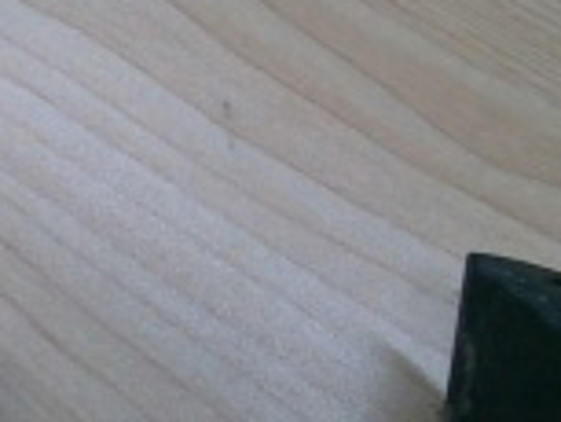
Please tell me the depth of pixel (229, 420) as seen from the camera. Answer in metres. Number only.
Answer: 0.105
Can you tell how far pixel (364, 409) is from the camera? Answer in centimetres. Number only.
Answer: 11.0
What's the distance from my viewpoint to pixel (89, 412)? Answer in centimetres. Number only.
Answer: 10.0
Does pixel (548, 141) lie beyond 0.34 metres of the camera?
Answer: Nope.
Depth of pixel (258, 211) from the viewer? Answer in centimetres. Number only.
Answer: 12.3
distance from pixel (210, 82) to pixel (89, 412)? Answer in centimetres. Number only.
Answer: 6.0
